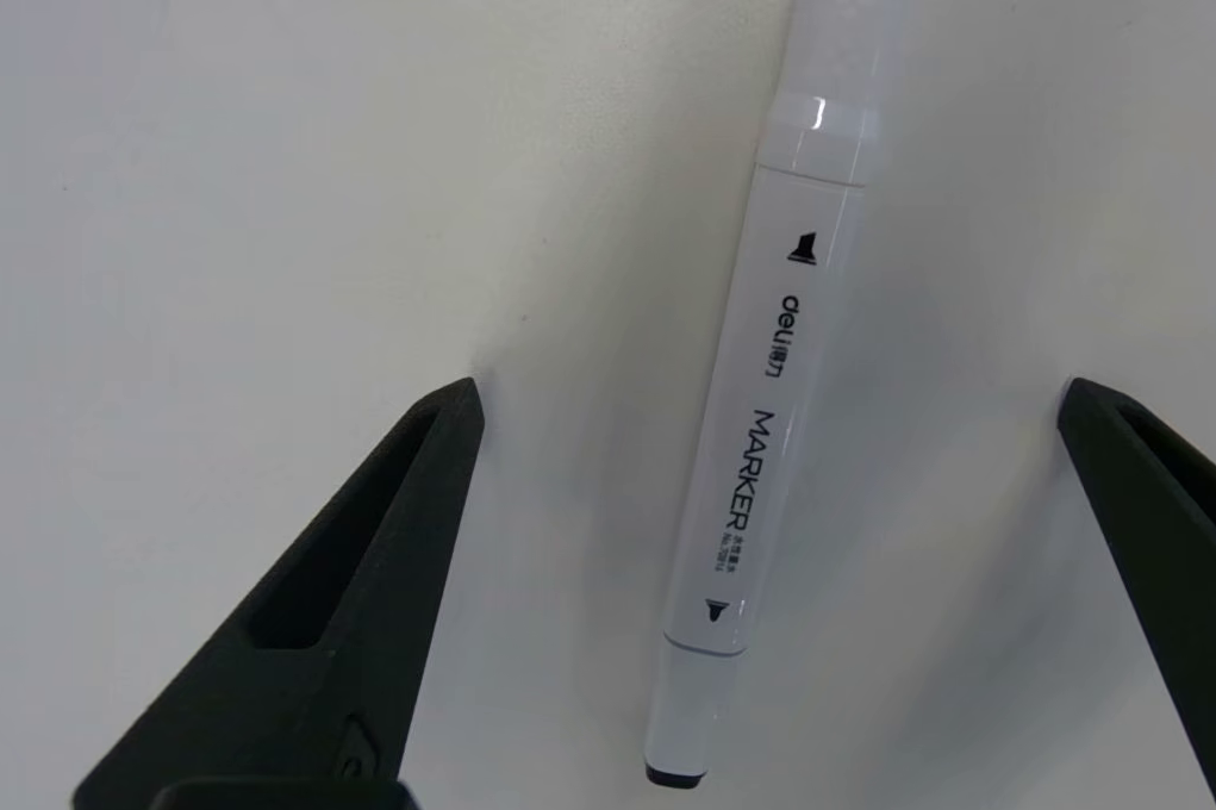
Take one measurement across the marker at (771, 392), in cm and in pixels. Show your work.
Real size: about 1.5 cm
Endpoints: (712, 380), (807, 400)
Size in pixels = sqrt((807 - 712)^2 + (400 - 380)^2) = 97 px
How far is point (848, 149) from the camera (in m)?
0.10
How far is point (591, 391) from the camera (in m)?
0.13
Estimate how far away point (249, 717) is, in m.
0.06
